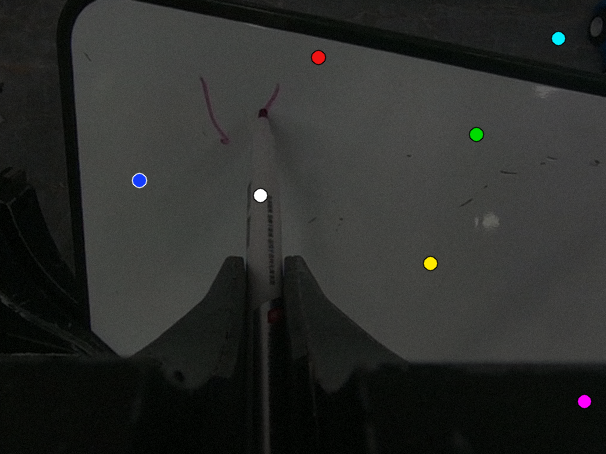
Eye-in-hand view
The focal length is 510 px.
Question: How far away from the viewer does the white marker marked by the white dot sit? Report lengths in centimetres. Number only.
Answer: 14.2

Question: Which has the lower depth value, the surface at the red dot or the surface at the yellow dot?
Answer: surface at the red dot

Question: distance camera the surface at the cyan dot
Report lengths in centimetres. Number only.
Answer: 43.3

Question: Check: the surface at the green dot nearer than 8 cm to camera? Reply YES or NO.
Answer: NO

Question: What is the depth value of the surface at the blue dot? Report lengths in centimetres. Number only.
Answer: 20.5

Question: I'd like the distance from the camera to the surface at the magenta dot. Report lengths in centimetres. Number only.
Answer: 3.4

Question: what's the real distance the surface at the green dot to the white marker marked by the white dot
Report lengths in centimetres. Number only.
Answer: 8.0

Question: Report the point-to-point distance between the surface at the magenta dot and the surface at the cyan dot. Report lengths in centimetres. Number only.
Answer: 47.5

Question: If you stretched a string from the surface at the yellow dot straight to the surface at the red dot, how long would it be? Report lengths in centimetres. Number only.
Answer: 9.0

